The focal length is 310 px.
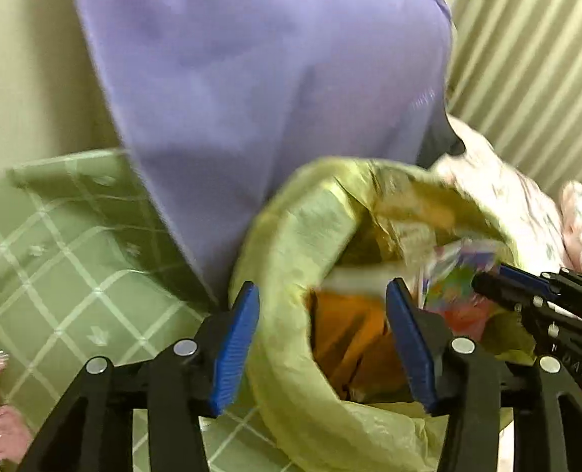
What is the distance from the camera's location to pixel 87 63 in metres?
0.186

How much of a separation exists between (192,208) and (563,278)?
27.7 cm

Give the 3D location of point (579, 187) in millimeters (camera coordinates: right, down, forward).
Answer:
(1472, -226, 1057)

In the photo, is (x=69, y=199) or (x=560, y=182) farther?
(x=560, y=182)

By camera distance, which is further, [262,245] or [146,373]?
[262,245]

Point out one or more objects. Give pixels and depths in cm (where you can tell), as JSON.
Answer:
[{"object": "purple pillow", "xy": [264, 65], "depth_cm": 20.5}, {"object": "yellow-green trash bag", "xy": [324, 426], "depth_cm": 13.9}, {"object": "green checked bedspread", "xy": [48, 255]}, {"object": "orange wrapper", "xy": [349, 341]}]

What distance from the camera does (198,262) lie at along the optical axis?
23.6 centimetres

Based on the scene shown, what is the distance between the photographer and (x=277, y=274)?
177 mm

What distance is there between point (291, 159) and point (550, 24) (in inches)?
75.04

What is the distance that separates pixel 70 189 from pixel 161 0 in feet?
0.509

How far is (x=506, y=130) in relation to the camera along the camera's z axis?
1497mm

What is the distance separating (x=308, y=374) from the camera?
0.478 ft

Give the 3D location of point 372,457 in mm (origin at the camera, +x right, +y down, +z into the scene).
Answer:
(40, 121, 131)

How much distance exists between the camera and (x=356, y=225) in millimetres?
225

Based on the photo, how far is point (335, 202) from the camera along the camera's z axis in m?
0.214

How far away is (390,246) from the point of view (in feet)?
0.752

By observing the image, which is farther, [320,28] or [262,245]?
[320,28]

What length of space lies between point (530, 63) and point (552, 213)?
901mm
